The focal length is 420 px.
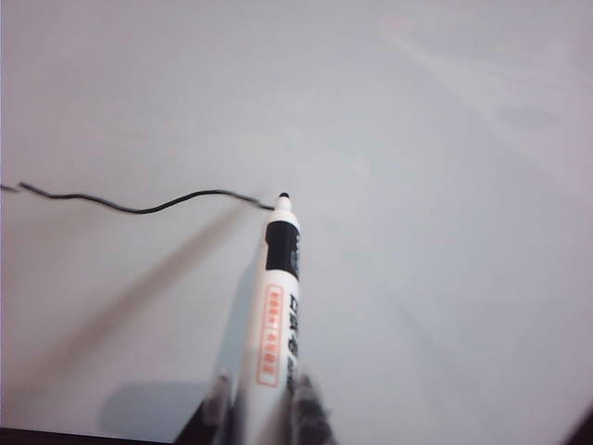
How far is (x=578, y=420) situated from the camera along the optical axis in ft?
0.939

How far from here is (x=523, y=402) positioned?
0.286 metres

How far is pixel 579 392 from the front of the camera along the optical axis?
0.289 m

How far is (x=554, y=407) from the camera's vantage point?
0.287 meters
